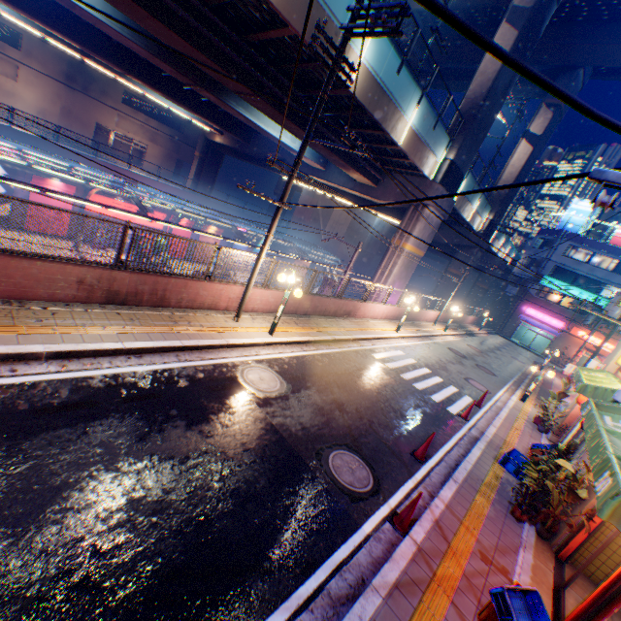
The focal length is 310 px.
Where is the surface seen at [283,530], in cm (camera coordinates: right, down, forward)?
(-42, 344, 486)

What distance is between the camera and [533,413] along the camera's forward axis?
1552 centimetres

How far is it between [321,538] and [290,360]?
565cm

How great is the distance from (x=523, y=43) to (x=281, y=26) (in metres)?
17.1

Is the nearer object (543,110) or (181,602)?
(181,602)

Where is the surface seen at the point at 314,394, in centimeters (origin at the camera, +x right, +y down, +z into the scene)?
(13, 241, 891)

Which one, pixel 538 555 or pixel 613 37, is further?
pixel 613 37

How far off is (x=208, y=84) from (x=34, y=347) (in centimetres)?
1727

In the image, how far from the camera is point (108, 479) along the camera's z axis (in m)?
4.45

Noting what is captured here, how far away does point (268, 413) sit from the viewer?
286 inches

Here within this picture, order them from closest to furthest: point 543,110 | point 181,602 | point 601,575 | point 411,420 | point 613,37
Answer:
point 181,602, point 601,575, point 411,420, point 613,37, point 543,110

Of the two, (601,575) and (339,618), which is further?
(601,575)

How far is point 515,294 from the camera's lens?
4456 cm

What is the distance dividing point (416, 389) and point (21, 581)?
11833mm

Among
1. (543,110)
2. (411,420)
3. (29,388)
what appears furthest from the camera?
(543,110)

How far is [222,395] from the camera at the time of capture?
7180 millimetres

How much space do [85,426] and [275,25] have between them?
13.4 metres

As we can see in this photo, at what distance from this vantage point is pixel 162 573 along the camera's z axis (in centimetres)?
373

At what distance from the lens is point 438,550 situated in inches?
216

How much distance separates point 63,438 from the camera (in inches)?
186

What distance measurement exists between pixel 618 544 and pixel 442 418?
16.8 ft

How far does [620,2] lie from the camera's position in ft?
70.8

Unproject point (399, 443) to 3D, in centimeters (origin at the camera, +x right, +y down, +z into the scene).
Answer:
(241, 362, 842)
